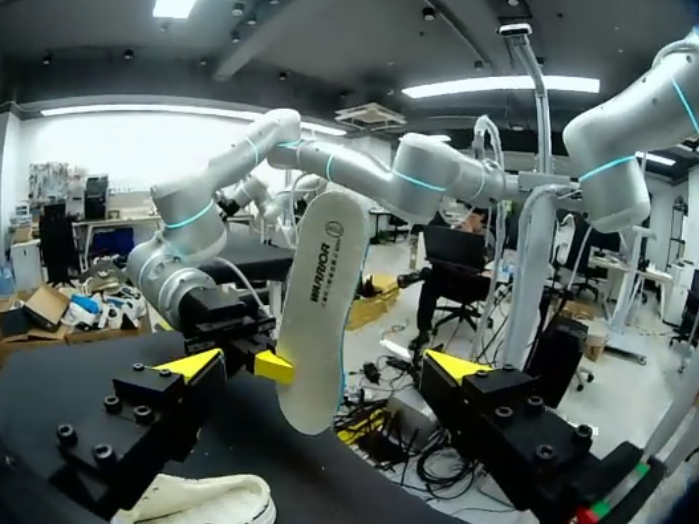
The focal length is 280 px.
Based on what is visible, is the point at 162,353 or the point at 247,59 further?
the point at 247,59

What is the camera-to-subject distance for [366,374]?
1.703 metres

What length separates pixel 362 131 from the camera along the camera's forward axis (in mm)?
5848

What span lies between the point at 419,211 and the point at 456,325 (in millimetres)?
2161

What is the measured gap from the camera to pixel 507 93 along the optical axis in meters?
3.377

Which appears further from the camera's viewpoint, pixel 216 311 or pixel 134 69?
pixel 134 69

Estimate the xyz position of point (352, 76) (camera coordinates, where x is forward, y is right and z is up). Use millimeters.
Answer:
(4106, 113, 3215)

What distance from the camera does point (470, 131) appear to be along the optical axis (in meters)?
5.125

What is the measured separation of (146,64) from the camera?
2.560 m

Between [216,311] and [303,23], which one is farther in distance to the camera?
[303,23]

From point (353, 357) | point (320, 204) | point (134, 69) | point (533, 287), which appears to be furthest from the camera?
point (134, 69)

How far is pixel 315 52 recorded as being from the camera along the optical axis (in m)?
3.309

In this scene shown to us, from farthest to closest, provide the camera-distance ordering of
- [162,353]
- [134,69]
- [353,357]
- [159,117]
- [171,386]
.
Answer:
[159,117] > [134,69] > [353,357] > [162,353] > [171,386]

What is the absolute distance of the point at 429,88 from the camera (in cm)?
275.5

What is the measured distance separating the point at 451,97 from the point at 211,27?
3927mm

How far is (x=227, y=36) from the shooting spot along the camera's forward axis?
2536 mm

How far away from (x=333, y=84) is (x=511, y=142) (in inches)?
144.54

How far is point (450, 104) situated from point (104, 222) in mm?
6017

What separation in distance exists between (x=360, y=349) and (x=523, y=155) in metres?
5.155

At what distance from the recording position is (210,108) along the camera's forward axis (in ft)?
12.210

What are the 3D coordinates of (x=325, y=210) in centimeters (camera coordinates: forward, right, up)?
(23.2, -2.0, 4.3)

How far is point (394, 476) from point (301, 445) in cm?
81.6

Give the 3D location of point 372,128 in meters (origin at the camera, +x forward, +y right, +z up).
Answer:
(5.524, 0.526, 2.861)
